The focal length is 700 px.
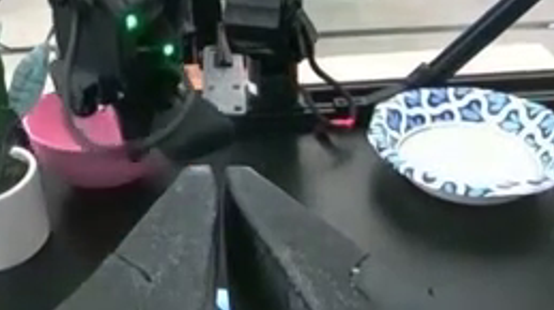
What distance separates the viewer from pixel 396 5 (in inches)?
131.00

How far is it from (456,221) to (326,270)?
1.983ft

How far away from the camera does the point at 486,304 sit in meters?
0.57

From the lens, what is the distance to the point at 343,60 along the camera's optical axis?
0.91 m

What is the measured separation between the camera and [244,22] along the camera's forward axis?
0.71 metres

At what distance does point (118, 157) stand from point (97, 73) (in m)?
0.18

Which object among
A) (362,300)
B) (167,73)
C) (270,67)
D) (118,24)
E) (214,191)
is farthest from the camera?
(270,67)

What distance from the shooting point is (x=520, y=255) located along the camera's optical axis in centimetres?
61.9

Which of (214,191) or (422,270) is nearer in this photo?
(214,191)

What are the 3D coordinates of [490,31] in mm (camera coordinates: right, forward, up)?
(218, 758, 131)

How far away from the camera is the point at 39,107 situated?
28.03 inches

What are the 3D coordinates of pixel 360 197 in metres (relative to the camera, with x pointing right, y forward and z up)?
(0.075, 0.684, -0.038)

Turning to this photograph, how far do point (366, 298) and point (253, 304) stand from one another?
0.02 m

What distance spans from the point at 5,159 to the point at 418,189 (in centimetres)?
38.4

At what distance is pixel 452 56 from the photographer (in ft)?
2.55

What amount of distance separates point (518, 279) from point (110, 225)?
347 millimetres

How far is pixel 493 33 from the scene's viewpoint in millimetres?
757

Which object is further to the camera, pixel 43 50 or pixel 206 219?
pixel 43 50

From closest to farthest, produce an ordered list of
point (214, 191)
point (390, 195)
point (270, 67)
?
point (214, 191), point (390, 195), point (270, 67)

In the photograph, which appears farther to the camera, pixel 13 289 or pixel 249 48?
pixel 249 48

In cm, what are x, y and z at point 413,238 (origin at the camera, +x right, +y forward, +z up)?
(11.4, 63.8, -7.0)

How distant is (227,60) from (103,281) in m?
0.83

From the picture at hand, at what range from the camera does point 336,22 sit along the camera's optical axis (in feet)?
10.44
